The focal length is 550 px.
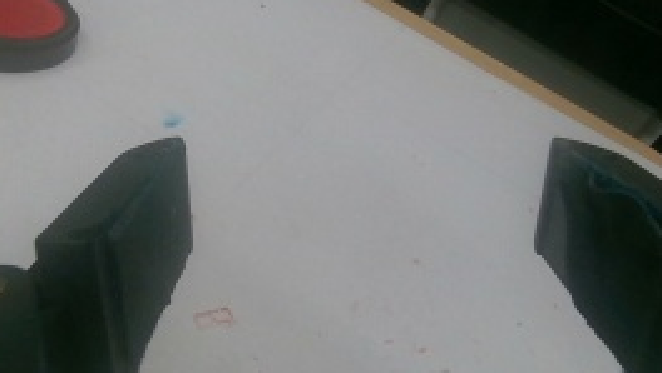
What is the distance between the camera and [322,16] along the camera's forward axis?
0.408 meters

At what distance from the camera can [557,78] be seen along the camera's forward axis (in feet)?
5.357

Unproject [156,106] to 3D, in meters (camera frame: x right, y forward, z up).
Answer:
(-0.083, 0.257, 0.038)

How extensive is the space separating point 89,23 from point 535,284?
0.266 meters

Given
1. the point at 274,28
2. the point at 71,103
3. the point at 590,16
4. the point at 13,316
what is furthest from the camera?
the point at 590,16

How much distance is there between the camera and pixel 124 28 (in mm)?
294

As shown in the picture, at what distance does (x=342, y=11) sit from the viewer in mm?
428

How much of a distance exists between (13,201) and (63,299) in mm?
147

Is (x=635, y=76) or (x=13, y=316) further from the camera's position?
(x=635, y=76)

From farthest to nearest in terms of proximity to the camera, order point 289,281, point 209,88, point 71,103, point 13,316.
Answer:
point 209,88
point 71,103
point 289,281
point 13,316

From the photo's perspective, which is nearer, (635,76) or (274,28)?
(274,28)

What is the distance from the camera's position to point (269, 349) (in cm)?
18.8

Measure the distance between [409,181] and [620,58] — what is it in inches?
59.96

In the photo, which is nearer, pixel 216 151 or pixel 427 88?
pixel 216 151

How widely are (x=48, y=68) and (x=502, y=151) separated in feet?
0.884

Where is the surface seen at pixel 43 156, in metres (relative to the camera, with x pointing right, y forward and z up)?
(-0.112, 0.209, 0.012)

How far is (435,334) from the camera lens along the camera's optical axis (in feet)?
0.725

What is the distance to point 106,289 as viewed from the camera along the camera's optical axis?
6.7 cm

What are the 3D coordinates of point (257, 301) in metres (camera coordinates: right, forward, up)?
(-0.027, 0.200, -0.042)

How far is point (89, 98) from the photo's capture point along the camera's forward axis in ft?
0.795

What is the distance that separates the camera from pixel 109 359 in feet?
0.228

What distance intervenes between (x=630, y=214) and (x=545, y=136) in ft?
1.129

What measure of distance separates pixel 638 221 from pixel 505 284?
0.195 m
